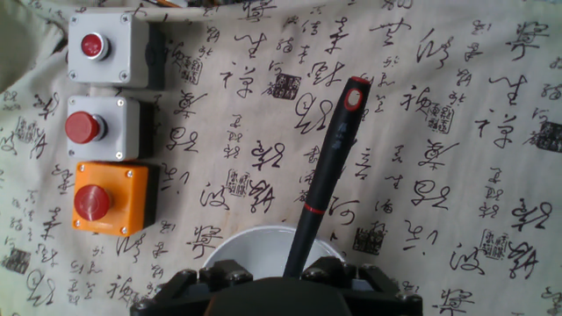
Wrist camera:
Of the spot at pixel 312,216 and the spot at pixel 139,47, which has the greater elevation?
the spot at pixel 312,216
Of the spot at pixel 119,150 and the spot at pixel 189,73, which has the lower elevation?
the spot at pixel 189,73
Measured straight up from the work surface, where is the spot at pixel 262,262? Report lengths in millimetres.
roughly 24 mm
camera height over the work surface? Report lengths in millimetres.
roughly 477 mm
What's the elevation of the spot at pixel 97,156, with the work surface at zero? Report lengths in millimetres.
roughly 62 mm
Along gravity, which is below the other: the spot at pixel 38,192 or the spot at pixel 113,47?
the spot at pixel 38,192
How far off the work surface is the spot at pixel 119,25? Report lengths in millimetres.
roughly 78 mm
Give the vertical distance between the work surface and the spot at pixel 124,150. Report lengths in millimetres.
roughly 62 mm
